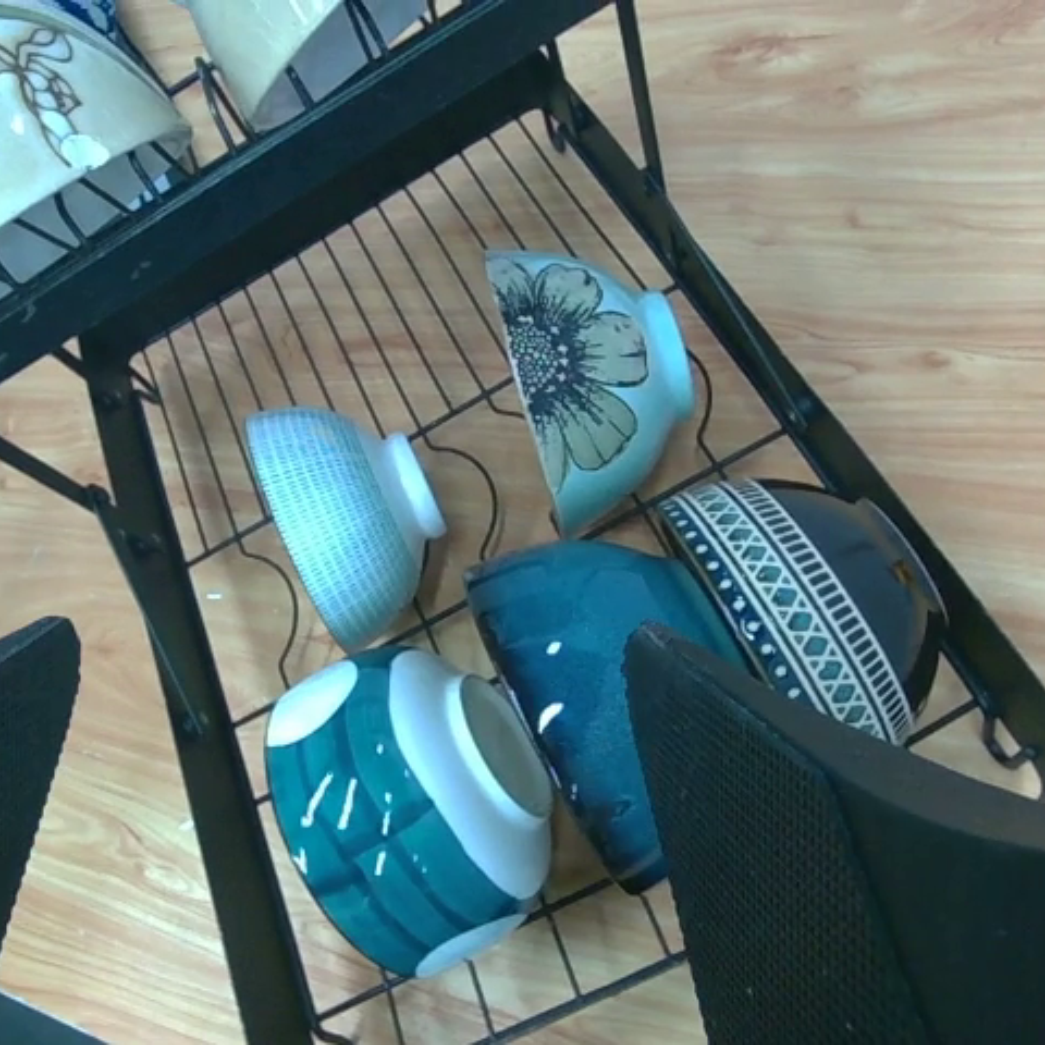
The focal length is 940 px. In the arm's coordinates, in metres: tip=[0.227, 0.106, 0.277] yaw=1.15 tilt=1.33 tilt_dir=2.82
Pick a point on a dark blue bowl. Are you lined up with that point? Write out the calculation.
Dark blue bowl: at (564, 597)
Going straight down, the gripper lands at: (554, 787)
Error right in the picture ≈ 0.007 m
Error up in the picture ≈ 0.058 m
Picture right, in the arm's axes = (cos(yaw), sin(yaw)) = (cos(1.15), sin(1.15)) = (0.408, 0.913)
Picture up, in the arm's axes = (-sin(yaw), cos(yaw)) = (-0.913, 0.408)
Move = error right * picture right + error up * picture up = 0.007 * (0.408, 0.913) + 0.058 * (-0.913, 0.408) = (-0.050, 0.030) m
Goal = tip + move = (0.227, 0.106) + (-0.050, 0.030) = (0.177, 0.136) m
Length of the move = sqrt((-0.050)^2 + 0.030^2) = 0.058 m
Lined up (within 0.02 m)? 0.058 >= 0.02, so no
